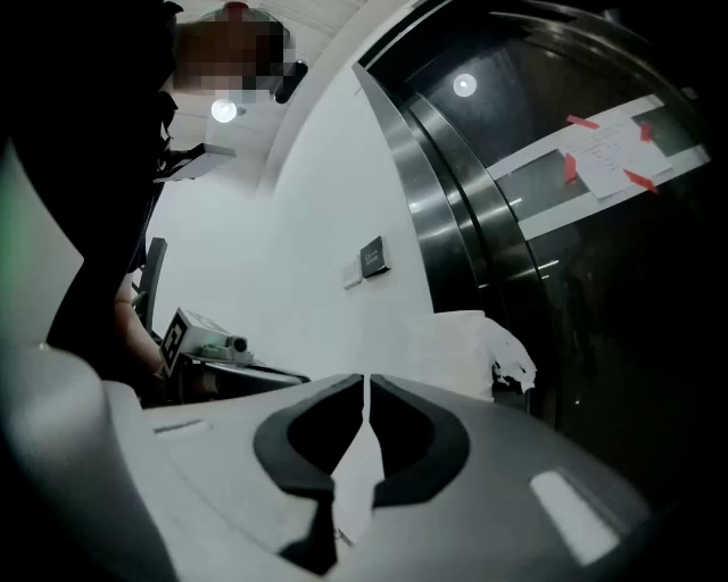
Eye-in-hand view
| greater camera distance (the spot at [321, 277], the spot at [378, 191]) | The spot at [321, 277]. |
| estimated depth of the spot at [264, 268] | 1.573 m. |
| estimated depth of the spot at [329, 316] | 0.586 m. |
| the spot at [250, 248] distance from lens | 2.115 m. |
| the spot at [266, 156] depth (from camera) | 2.702 m. |
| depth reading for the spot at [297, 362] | 0.755 m. |
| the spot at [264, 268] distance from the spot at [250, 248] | 0.884 m. |
